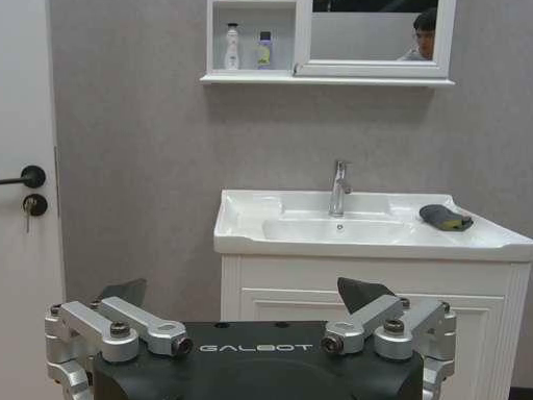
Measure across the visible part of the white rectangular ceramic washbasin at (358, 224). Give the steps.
True span ≈ 80.6 cm
Opposite edges: (216, 221), (509, 229)
Span in the image = √((509 − 216)² + (229 − 221)²) = 293 px
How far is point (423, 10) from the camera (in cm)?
127.6
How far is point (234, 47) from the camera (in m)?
1.33
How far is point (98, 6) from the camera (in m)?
1.39
